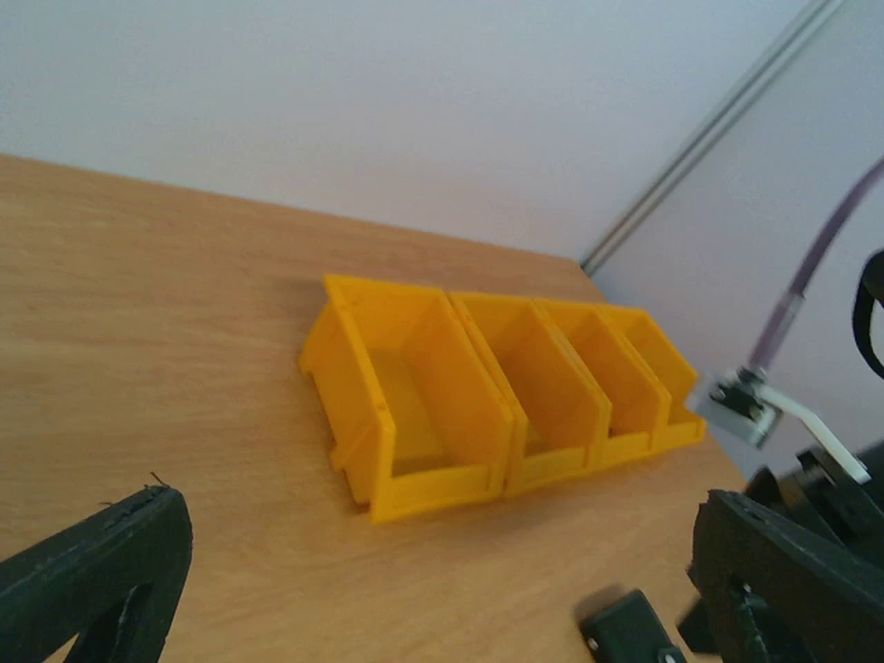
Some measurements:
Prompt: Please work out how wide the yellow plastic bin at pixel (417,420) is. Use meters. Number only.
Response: 0.128

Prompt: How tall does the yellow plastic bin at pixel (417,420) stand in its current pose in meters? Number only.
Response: 0.078

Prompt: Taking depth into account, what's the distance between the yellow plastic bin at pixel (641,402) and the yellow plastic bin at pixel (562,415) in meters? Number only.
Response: 0.121

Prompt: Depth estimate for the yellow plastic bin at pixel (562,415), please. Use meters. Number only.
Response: 0.524

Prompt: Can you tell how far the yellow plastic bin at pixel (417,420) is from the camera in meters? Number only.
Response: 0.471

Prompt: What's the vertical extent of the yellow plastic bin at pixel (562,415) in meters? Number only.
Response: 0.080

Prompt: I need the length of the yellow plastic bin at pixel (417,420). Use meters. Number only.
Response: 0.183

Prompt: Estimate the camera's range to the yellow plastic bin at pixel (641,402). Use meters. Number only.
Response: 0.589

